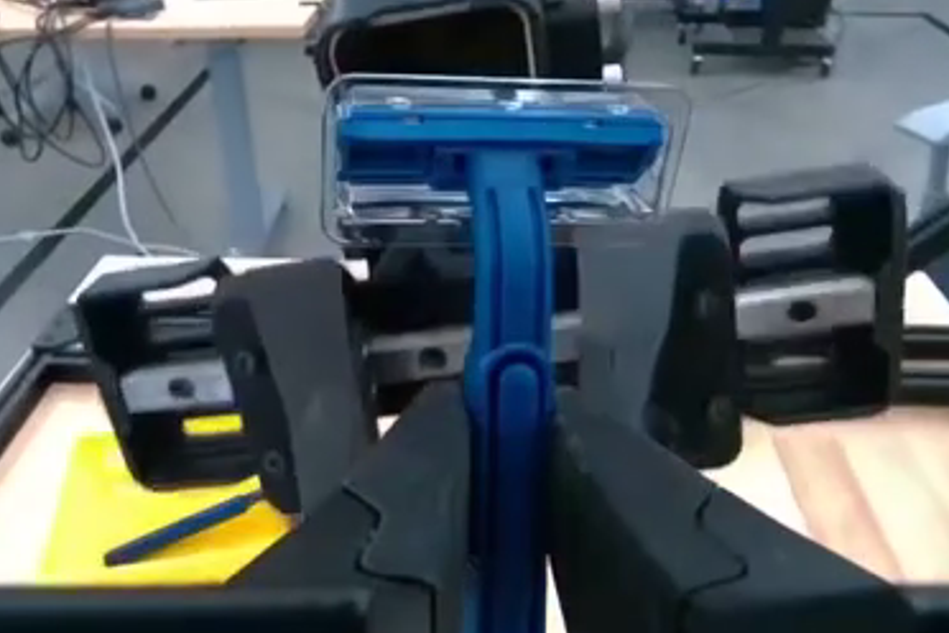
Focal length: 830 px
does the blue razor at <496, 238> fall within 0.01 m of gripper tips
No.
